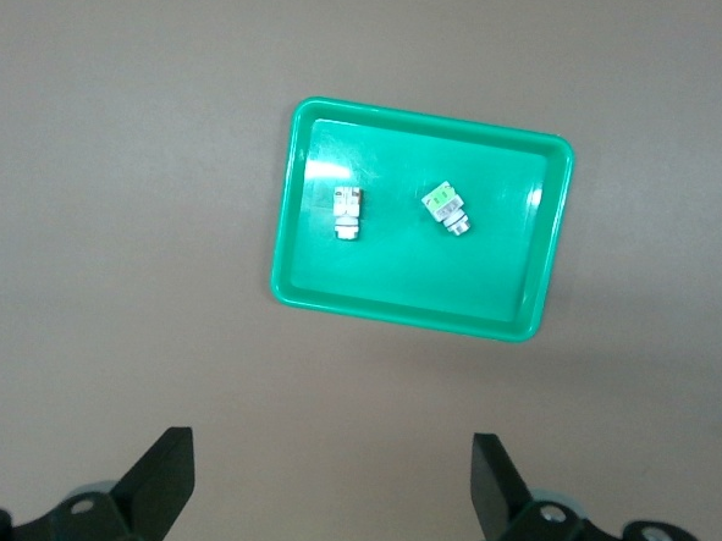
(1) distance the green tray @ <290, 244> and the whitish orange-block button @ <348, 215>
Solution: About 88mm.
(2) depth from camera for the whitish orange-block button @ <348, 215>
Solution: About 562mm.
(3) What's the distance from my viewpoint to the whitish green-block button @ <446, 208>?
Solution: About 564mm.
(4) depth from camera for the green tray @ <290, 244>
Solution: About 596mm.
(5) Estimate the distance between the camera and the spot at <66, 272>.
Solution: About 616mm.
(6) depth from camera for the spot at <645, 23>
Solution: About 563mm.
